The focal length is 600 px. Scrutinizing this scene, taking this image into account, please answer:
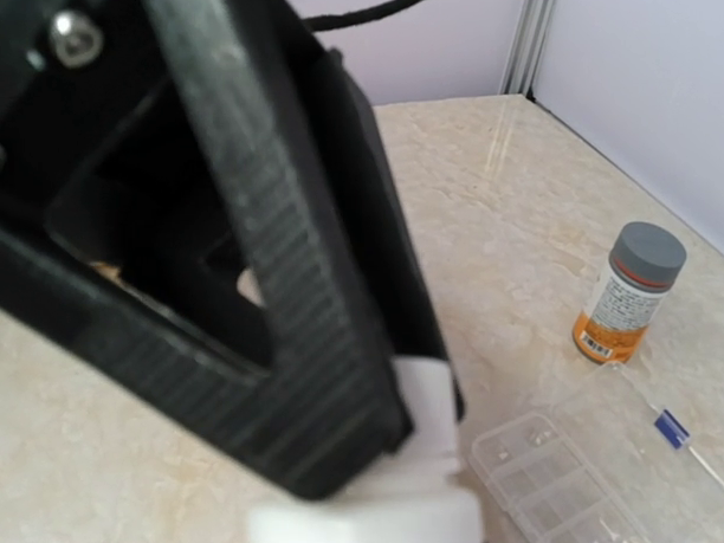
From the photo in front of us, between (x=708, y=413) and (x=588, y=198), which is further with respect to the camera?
(x=588, y=198)

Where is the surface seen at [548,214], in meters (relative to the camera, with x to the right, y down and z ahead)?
(0.194, -0.059, 0.613)

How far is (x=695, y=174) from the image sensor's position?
651 mm

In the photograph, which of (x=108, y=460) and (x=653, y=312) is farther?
(x=653, y=312)

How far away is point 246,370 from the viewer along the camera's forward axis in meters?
0.07

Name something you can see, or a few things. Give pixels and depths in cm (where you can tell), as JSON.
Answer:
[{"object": "thin dropper", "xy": [672, 430], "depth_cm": 38.1}, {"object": "clear compartment box", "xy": [554, 485]}, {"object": "cap", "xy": [426, 414], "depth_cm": 7.5}]

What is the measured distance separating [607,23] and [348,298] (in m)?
0.80

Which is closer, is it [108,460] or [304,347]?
[304,347]

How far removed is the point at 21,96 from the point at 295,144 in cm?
3.8

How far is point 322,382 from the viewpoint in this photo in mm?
64

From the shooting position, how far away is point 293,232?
0.07 m

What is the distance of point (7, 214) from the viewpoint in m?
0.08

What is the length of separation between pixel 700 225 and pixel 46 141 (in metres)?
0.73

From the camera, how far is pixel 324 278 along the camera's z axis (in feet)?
0.21

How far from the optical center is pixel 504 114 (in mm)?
790

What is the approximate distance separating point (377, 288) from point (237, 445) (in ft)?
0.15

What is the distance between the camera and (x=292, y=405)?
0.07 metres

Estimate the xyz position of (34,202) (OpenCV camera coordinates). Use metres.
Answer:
(-0.047, -0.010, 0.080)
